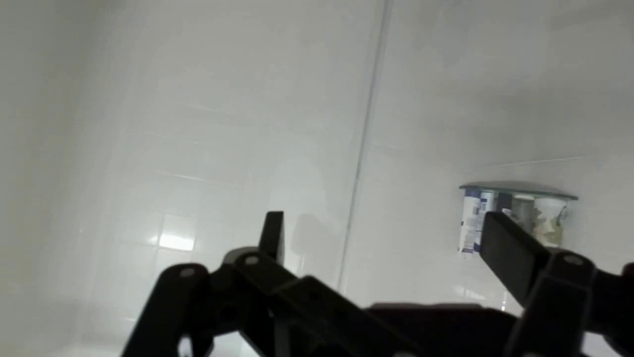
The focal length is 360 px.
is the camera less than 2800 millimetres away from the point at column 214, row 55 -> yes
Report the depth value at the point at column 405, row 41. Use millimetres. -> The point at column 405, row 41 sits about 1204 millimetres away.
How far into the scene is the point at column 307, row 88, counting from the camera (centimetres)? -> Somewhere near 114.7 centimetres.
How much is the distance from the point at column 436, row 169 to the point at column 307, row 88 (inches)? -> Looks like 19.3 inches.
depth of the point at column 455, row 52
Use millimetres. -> Its depth is about 1212 millimetres.
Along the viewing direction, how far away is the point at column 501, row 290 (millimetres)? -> It's roughly 1171 millimetres from the lens.
